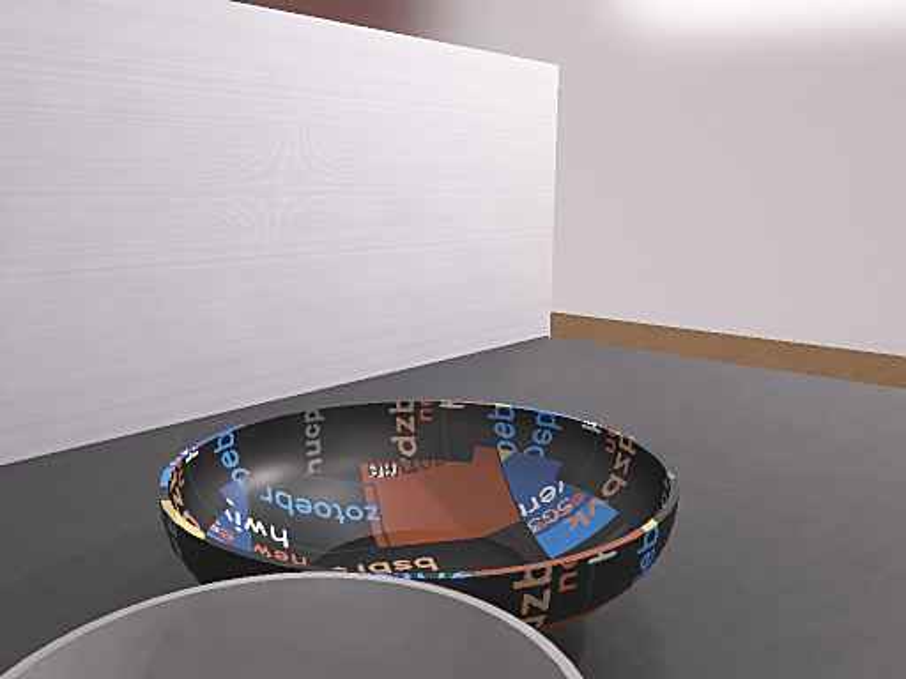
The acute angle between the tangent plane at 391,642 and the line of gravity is 2 degrees.
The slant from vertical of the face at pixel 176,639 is 1 degree.
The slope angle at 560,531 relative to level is 28 degrees.
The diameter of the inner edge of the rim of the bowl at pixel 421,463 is 242 mm.
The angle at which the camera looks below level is 11 degrees.
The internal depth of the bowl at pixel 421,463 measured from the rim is 61 mm.
